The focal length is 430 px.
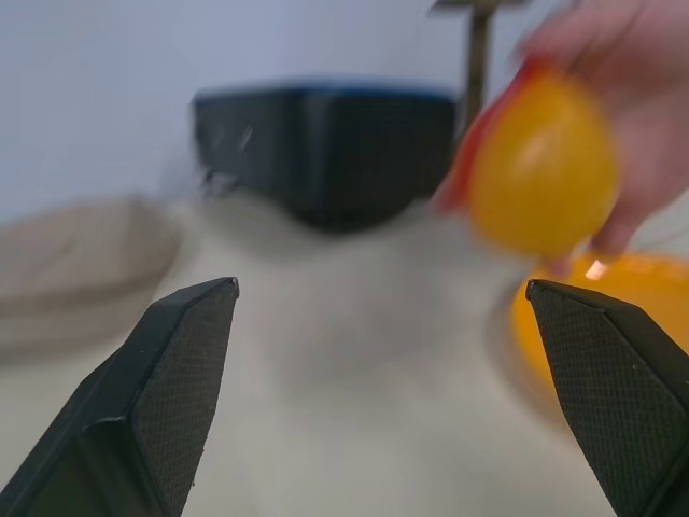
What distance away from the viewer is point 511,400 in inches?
10.58

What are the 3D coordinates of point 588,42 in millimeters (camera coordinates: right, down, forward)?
(100, -90, 173)

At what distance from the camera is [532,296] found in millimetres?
101

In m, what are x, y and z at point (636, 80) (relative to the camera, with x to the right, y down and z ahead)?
(0.122, -0.075, 0.176)

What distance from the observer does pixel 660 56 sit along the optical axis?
0.164m

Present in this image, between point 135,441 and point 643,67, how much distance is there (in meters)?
0.213

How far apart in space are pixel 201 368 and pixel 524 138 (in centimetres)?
14.0

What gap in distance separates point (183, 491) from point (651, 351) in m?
0.078

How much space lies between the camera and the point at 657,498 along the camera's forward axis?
2.45 inches

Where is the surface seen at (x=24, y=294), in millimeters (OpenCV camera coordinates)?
(-283, 30, 370)

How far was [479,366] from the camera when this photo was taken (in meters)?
0.296

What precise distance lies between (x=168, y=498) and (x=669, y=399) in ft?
0.247

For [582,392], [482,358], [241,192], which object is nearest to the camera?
[582,392]

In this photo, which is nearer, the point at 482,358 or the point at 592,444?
the point at 592,444

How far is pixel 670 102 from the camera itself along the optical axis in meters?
0.171

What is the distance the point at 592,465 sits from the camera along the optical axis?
7.5 centimetres

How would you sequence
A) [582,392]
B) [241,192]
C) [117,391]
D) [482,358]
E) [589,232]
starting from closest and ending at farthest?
[117,391], [582,392], [589,232], [482,358], [241,192]

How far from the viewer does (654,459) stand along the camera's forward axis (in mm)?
61

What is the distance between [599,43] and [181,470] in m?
0.207

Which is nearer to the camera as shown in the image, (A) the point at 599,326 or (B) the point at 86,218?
(A) the point at 599,326

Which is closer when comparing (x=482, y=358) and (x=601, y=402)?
(x=601, y=402)

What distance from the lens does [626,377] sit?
2.68 inches
